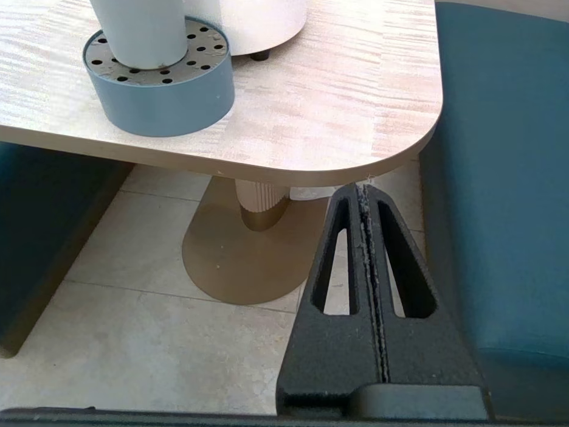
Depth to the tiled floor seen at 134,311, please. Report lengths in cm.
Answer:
Roughly 103.6cm.
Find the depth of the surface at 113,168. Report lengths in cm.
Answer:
About 121.6cm from the camera.
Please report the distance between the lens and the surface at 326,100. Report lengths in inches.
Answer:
About 15.3in from the camera.
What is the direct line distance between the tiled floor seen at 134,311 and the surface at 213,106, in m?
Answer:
0.828m or so.
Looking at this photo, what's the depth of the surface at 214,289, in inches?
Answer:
Estimated at 41.9in.
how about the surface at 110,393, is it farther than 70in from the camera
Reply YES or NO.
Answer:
NO
